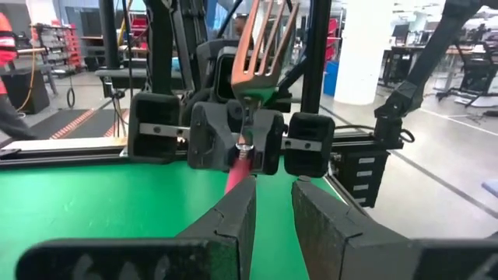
[request] Compute the distance between the fingertips and the fork.
1) 5.9 cm 2) 9.0 cm 3) 2.6 cm 4) 3.9 cm
[reply] 2
